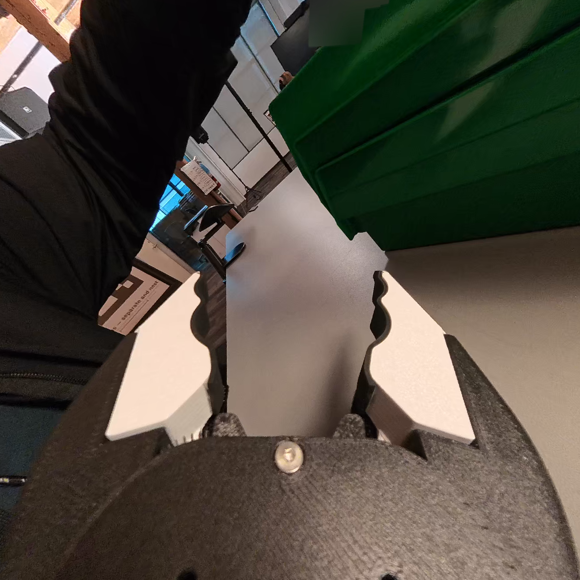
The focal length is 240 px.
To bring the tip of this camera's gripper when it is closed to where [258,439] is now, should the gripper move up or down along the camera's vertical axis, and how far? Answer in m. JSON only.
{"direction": "down", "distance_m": 0.047}

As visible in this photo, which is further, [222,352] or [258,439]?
[222,352]

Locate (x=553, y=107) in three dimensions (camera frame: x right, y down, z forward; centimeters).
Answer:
(10.7, -7.4, 9.9)

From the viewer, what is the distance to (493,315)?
0.14m

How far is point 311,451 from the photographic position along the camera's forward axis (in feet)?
0.17

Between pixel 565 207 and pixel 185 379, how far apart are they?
0.20 meters

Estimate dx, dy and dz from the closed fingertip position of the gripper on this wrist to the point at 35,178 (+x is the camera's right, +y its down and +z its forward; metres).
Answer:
(-0.207, -0.076, 0.046)

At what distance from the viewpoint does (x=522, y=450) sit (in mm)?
56

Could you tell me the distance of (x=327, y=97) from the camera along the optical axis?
0.13 meters

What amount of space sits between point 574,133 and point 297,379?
0.21 metres

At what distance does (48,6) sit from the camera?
109.88 inches

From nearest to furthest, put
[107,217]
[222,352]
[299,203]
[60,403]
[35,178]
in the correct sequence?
[35,178]
[60,403]
[107,217]
[222,352]
[299,203]

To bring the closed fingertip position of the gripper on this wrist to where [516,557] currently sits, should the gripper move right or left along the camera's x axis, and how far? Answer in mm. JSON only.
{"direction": "right", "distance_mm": 40}

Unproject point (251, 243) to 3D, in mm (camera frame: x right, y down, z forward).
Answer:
(-87, -106, 551)

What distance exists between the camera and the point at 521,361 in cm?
11.8

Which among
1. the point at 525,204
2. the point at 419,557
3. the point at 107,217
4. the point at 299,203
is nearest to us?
the point at 419,557

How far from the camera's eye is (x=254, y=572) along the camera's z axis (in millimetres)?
37

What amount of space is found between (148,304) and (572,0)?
2.499 ft

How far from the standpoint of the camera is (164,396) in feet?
0.21

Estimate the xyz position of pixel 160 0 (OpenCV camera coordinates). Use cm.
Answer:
(-7.9, -17.8, 14.9)

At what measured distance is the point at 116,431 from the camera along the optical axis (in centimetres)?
5.8

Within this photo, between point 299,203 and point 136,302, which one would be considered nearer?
point 299,203

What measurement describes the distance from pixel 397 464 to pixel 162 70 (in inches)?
10.27

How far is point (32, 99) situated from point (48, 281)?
4634 millimetres

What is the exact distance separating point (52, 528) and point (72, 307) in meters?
0.29

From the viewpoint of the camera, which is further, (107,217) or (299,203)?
(299,203)

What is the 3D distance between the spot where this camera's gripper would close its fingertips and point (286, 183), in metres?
0.63
